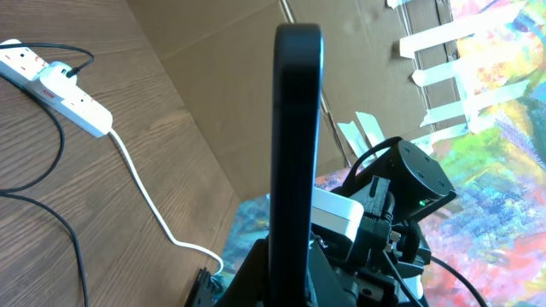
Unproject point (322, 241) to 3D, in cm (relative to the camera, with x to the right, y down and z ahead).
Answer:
(3.0, 5.5, 17.3)

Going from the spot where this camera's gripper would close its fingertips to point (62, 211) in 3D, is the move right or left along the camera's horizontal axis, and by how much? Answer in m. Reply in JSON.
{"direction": "left", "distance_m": 0.346}

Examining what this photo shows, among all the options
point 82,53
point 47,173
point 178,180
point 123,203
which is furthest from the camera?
point 178,180

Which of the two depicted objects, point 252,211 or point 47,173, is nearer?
point 47,173

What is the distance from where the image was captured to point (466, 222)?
1.08 meters

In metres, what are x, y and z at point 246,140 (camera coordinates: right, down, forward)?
(-0.100, -0.051, 1.007)

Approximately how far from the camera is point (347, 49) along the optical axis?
0.85 meters

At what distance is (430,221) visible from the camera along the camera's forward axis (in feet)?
3.57

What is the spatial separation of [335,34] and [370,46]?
0.11 metres

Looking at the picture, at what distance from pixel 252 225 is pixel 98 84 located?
0.77 m

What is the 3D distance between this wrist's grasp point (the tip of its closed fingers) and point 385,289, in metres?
0.14

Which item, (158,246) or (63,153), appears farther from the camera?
(158,246)

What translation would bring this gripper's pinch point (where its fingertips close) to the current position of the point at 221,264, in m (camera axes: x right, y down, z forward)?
(-0.152, 0.290, 0.713)

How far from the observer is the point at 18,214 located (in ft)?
1.29

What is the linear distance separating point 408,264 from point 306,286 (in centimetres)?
25.2

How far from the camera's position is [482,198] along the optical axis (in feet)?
3.38

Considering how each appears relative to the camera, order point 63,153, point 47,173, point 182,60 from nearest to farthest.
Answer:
point 47,173 < point 63,153 < point 182,60

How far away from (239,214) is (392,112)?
27.55 inches

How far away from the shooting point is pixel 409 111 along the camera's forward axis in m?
0.92

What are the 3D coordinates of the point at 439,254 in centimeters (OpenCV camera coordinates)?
(69.5, 42.0, 115.0)

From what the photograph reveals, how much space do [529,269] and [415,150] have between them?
138.6 cm

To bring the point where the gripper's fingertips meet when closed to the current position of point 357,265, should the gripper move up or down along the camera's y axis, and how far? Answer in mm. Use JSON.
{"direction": "down", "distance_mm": 48}

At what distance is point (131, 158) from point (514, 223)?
1.35m

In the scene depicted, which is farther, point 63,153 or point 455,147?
point 455,147

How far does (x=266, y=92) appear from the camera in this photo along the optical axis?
92.7 centimetres

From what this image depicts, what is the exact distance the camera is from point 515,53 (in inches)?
32.35

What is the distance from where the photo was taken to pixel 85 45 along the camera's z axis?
0.63 metres
